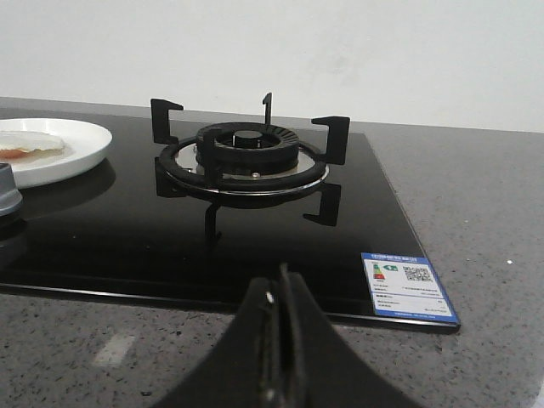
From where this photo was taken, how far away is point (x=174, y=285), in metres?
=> 0.259m.
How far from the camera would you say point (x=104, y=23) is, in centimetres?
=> 66.9cm.
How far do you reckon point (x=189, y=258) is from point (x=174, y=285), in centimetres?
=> 3.0cm.
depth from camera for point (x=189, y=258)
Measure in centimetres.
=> 28.6cm.
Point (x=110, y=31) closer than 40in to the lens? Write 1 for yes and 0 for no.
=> 1
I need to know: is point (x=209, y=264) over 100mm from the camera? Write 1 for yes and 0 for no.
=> 1
